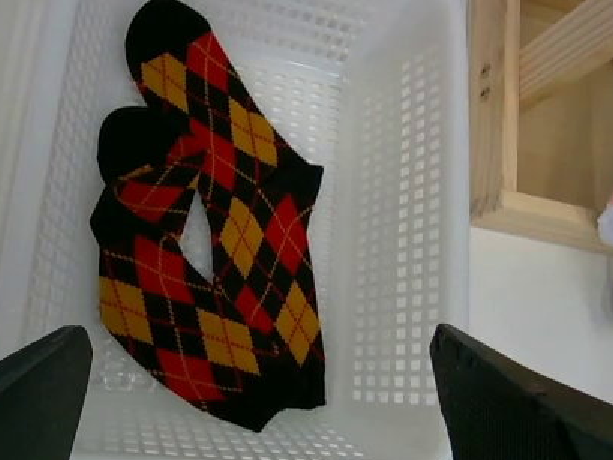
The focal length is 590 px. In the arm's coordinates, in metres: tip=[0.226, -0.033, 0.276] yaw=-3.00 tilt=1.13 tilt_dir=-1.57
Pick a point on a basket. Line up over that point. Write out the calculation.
Basket: at (343, 38)
Spot straight below the gripper: (149, 383)
Offset right in the picture: about 0.134 m
Offset up in the picture: about 0.259 m
Picture right, in the arm's axes = (cos(yaw), sin(yaw)) = (cos(-3.00), sin(-3.00)) = (-0.990, -0.141)
Picture up, in the arm's axes = (-sin(yaw), cos(yaw)) = (0.141, -0.990)
Move = offset right * picture right + offset up * picture up = 0.134 * (-0.990, -0.141) + 0.259 * (0.141, -0.990) = (-0.096, -0.275) m
Target = tip + move = (0.226, -0.033) + (-0.096, -0.275) = (0.130, -0.308) m
Distance to move = sqrt((-0.096)^2 + (-0.275)^2) = 0.291 m
Lined up before moving (within 0.02 m)? 0.291 >= 0.02, so no
